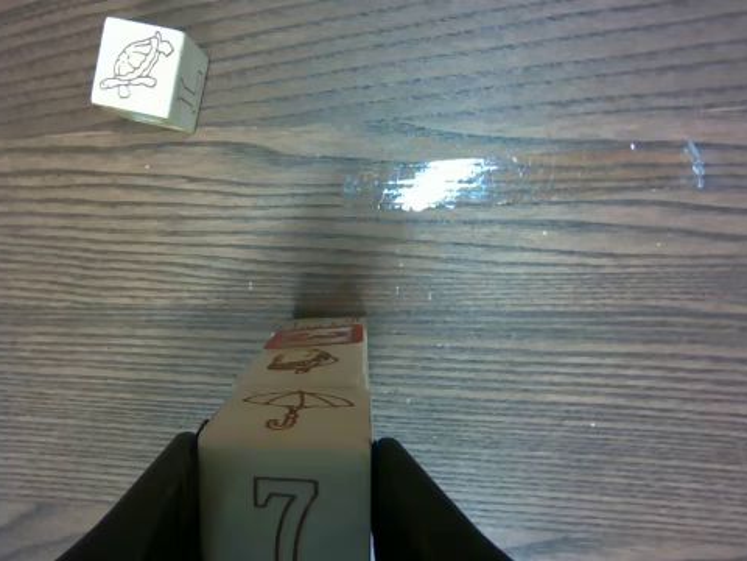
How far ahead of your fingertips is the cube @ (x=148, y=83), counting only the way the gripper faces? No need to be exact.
approx. 5 in
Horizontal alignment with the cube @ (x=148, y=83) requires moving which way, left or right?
left
